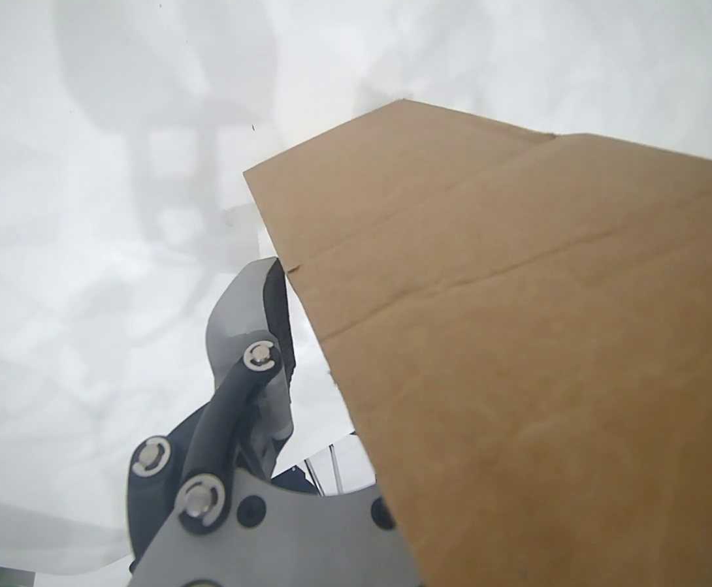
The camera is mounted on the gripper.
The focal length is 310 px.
Guess how far the spot at pixel <66, 19> is from the lens. Measure in millimeters. A rough figure will do. Just the number. 77
Is the gap between the camera and the spot at pixel <64, 121> smaller than 49 millimeters? no
Any idea how far the spot at pixel <252, 239> is from the spot at pixel <66, 19> in millimeters? A rough figure will do. Just the number. 98
please estimate depth for the spot at pixel <103, 74>
Measure in millimeters. A rough figure will do. Just the number. 89
Between the spot at pixel <206, 10> and the spot at pixel <252, 239>, which is nearer the lens? spot at pixel <206, 10>
How far does the spot at pixel <275, 159> lie from the point of view of this shot in millimeters? A rough figure will do. Just the number. 127
How far into the scene is the spot at pixel <301, 223>, counting from the camera in millimeters? A rough figure will do. Just the number. 91
